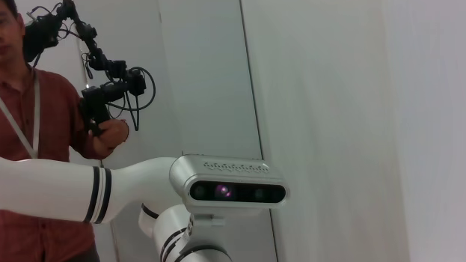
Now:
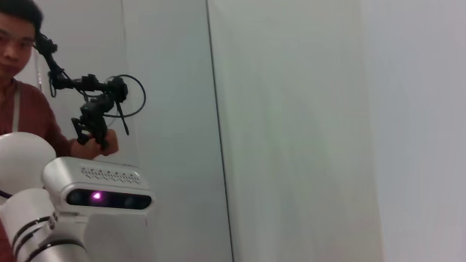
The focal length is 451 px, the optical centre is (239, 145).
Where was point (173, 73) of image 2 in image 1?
[208, 52]
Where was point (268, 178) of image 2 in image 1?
[303, 152]
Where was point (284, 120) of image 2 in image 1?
[316, 96]
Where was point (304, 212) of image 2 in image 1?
[338, 185]
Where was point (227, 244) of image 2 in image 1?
[266, 213]
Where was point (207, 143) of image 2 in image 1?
[243, 118]
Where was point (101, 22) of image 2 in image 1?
[136, 6]
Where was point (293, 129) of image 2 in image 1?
[325, 106]
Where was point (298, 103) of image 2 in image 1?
[329, 81]
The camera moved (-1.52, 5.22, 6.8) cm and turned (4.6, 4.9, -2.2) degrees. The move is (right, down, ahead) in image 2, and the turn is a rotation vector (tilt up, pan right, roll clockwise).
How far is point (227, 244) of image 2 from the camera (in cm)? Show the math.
Match in image 1: (266, 213)
Lens distortion: small
Corrected for the turn = (266, 213) rotated by (-4.6, -4.9, 2.2) degrees = (224, 251)
Parallax in y = 251 - 244 = 7 px, too small to triangulate
Estimated depth ≈ 207.9 cm
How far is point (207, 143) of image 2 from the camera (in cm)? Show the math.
Match in image 1: (243, 118)
Lens distortion: small
Corrected for the turn = (243, 118) rotated by (-4.6, -4.9, 2.2) degrees = (205, 154)
Parallax in y = 154 - 143 = 11 px
Pixels from centre = 154 - 145 = 9 px
Depth = (focal length · move down - pixels from centre · move ahead) / parallax = (451 · 5.22 - 9 · 6.8) / 11 = (2354.22 - 61.2) / 11 = 2293.02 / 11 = 208.5 cm
